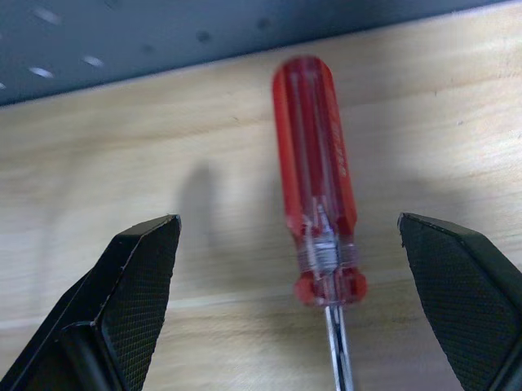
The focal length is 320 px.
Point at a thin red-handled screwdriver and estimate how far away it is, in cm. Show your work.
Pixel: (313, 179)
Endpoints: (289, 228), (357, 219)
Size in the image = sqrt((357 - 289)^2 + (228 - 219)^2) = 69 px
Actual size ≈ 2.4 cm
Depth = focal length * actual size / size in the image = 320 * 2.4 / 69 = 11.1 cm
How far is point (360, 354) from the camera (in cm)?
10.5
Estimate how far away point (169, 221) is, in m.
0.094
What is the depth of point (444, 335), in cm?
7.9
